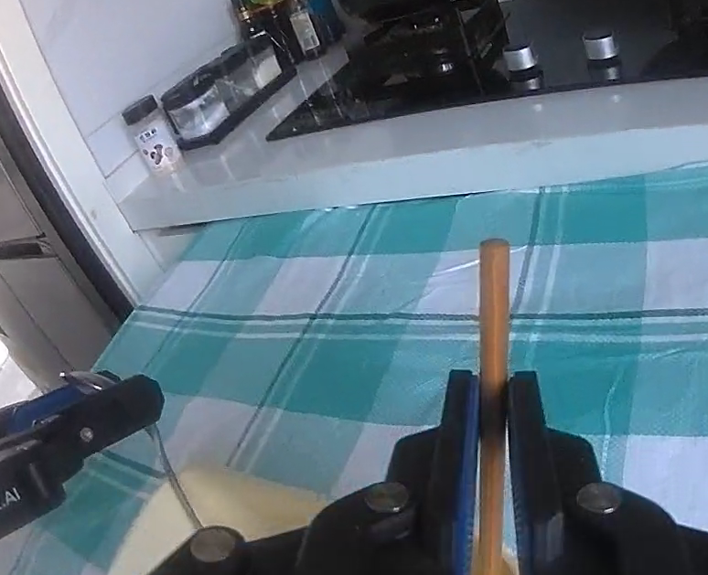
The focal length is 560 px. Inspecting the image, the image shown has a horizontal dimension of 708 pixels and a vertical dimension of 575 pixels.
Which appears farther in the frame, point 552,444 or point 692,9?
point 692,9

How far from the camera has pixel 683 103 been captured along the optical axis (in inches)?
15.73

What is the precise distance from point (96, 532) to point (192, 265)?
34.1 centimetres

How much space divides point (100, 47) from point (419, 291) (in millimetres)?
636

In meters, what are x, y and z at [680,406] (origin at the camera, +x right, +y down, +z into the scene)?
(0.177, 0.071, 0.270)

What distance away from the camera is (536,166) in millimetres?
463

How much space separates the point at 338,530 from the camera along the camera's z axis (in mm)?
76

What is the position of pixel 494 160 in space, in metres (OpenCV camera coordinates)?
(0.123, -0.113, 0.478)

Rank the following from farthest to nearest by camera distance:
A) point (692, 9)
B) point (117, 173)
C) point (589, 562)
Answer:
point (117, 173)
point (692, 9)
point (589, 562)

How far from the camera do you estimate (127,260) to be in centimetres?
80.2

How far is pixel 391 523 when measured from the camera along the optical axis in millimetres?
78

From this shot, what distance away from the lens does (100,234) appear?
76.3 cm

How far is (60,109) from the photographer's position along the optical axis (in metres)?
0.69

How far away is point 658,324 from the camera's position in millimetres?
317

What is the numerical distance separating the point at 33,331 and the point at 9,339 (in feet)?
1.12

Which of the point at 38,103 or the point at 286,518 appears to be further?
the point at 38,103

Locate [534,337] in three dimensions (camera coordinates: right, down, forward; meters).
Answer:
(0.118, 0.034, 0.356)

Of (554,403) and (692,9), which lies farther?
(692,9)

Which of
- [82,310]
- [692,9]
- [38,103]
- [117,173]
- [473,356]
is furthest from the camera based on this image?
[82,310]

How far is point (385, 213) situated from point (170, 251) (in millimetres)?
411

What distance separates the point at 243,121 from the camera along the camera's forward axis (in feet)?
2.76

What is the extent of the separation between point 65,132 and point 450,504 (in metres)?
0.79

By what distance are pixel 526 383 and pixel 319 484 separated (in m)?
0.26
